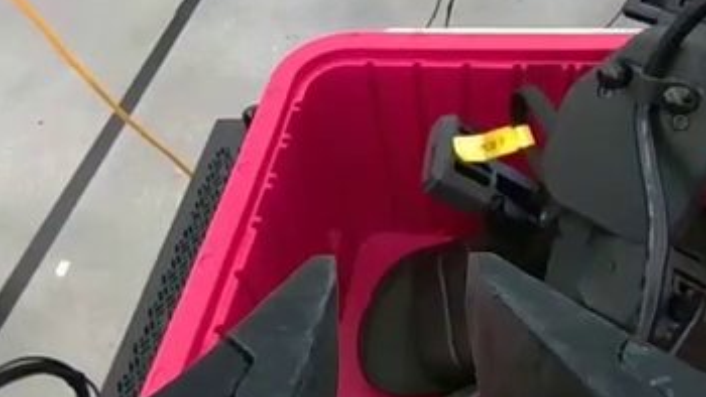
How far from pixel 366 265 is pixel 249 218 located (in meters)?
0.198

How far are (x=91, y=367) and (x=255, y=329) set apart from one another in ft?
5.159

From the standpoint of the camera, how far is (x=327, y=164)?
1.539ft

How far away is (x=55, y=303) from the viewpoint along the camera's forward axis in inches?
63.67

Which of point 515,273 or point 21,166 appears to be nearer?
point 515,273

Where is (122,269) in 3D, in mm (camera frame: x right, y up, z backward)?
(-586, -178, -1650)

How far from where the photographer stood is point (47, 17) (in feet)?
8.004

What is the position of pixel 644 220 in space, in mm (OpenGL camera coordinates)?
(106, -8, -240)

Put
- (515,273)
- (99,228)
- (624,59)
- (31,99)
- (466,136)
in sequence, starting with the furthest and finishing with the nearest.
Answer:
(31,99)
(99,228)
(466,136)
(624,59)
(515,273)

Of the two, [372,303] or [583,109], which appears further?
[372,303]

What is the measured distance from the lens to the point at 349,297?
0.532m

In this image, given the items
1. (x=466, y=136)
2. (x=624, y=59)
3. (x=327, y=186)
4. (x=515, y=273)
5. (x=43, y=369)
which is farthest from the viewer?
(x=43, y=369)

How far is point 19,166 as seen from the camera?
194.4cm

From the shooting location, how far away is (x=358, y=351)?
496 mm

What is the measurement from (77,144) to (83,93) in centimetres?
23.7

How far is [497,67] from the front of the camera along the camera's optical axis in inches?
16.02

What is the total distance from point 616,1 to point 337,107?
1880 mm

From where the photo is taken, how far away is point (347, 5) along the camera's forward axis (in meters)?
2.192

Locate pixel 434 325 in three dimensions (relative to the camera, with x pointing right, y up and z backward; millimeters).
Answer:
(58, -91, -476)

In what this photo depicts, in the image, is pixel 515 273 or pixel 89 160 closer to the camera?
pixel 515 273

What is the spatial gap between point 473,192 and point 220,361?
0.280m

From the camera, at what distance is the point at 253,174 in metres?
0.374

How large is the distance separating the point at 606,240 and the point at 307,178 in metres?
0.226
